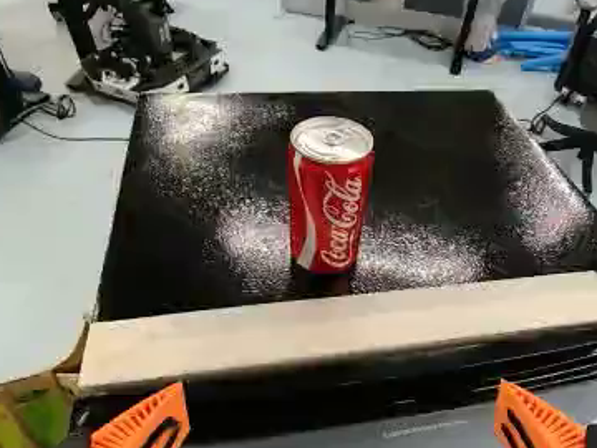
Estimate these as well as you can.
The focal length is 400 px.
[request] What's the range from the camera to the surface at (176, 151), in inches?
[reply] approx. 18.1 in
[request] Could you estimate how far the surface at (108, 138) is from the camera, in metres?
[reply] approx. 1.983 m
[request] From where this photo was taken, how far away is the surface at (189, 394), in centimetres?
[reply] approx. 25.0 cm
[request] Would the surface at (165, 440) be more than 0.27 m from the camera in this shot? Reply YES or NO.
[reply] NO
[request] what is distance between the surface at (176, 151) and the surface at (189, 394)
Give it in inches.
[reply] approx. 11.2 in
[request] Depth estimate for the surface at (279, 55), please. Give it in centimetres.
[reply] approx. 273.6 cm
